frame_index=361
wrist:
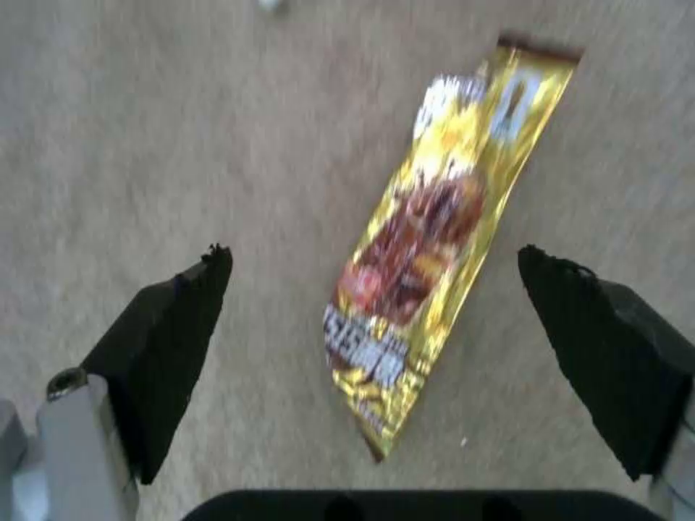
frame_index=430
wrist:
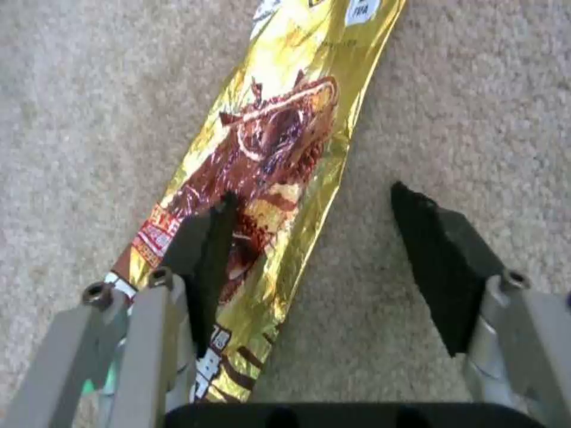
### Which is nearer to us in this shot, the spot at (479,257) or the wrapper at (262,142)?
the spot at (479,257)

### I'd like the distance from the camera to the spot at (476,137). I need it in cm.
11.7 centimeters

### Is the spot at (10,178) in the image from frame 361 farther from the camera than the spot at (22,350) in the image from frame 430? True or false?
true

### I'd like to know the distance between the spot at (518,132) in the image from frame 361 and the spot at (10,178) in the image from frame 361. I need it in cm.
41.7 centimeters

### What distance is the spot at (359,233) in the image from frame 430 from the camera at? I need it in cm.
12.0 centimeters

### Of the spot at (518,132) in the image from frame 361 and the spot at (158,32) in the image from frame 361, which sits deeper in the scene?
the spot at (158,32) in the image from frame 361

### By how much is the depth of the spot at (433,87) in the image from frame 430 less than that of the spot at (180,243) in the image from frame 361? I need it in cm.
14.9 centimeters

